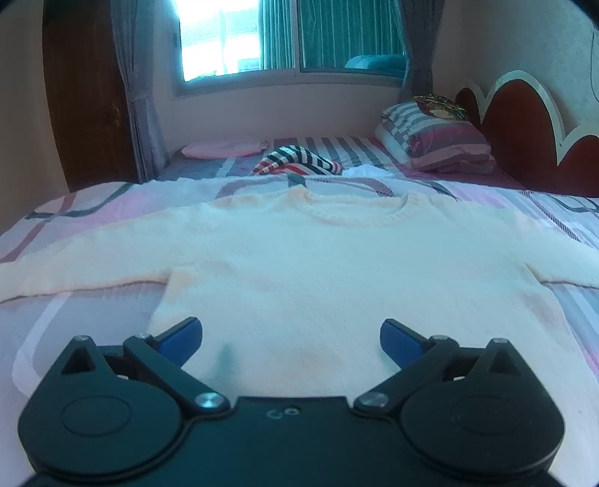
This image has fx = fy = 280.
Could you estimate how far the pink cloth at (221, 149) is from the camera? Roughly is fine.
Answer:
roughly 1.52m
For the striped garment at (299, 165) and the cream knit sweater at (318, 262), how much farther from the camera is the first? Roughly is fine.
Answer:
roughly 0.59m
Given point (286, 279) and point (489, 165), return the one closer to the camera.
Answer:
point (286, 279)
